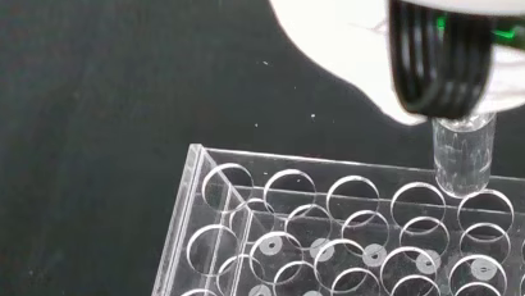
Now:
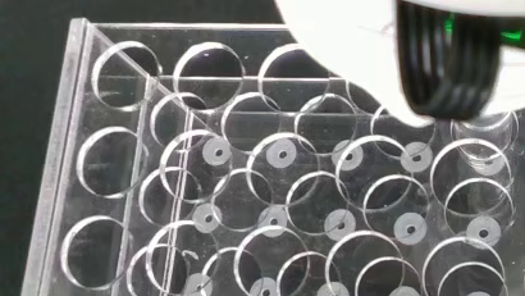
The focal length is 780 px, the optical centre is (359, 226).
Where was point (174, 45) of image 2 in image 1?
[266, 169]
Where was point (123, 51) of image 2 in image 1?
[222, 169]
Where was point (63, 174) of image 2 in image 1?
[176, 256]
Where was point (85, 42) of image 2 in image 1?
[198, 162]
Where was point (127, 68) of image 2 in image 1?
[219, 179]
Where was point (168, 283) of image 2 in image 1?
out of view
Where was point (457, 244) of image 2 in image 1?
out of view
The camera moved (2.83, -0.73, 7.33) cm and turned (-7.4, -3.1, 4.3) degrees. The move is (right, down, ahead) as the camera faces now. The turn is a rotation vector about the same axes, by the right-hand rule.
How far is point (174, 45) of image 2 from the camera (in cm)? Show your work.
In image 1: (266, 169)
Lens distortion: small
Corrected for the turn = (266, 169) rotated by (7.4, 3.1, -4.3) degrees = (299, 73)
Parallax in x = 299 - 174 = 125 px
Pixels from centre = 299 - 359 = -60 px
Depth = (focal length · move right - pixels from centre · move ahead) / parallax = (780 · 2.83 - (-60) · 7.33) / 125 = (2207.4 - (-439.8)) / 125 = 2647.2 / 125 = 21.2 cm
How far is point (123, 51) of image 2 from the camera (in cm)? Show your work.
In image 1: (222, 169)
Lens distortion: small
Corrected for the turn = (222, 169) rotated by (7.4, 3.1, -4.3) degrees = (255, 76)
Parallax in x = 255 - 123 = 132 px
Pixels from centre = 255 - 359 = -104 px
Depth = (focal length · move right - pixels from centre · move ahead) / parallax = (780 · 2.83 - (-104) · 7.33) / 132 = (2207.4 - (-762.32)) / 132 = 2969.72 / 132 = 22.5 cm
